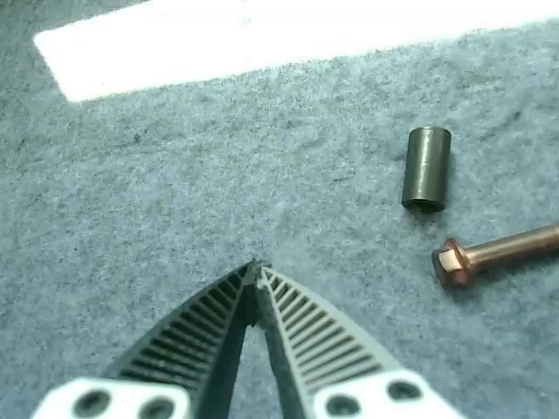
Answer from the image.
Estimate how far from the lens the spot at pixel (365,380) is.
1: 4.9 cm
2: 18.8 cm
3: 7.7 cm
4: 12.0 cm
3
Find the distance between the separate sleeve at (427,168) and the camera.
1: 16.5 cm
2: 91.2 cm
3: 29.2 cm
4: 51.6 cm
1
Compute the depth of the spot at pixel (12,181) in camera coordinates.
1: 25.1 cm
2: 37.5 cm
1
Could you tell me how far apart the spot at pixel (297,360) and the separate sleeve at (427,168) really are?
1: 23.3 cm
2: 11.0 cm
2
Depth estimate for the spot at pixel (297,360), please.
1: 8.7 cm
2: 4.1 cm
1
Depth of the spot at pixel (482,291) from the viewer?
1: 16.0 cm
2: 22.8 cm
1
what depth is the spot at pixel (135,362) at
1: 5.0 cm
2: 3.0 cm
3: 8.5 cm
3
Pick the farther one: the spot at pixel (282,324) or the spot at pixel (155,192).
1: the spot at pixel (282,324)
2: the spot at pixel (155,192)
2
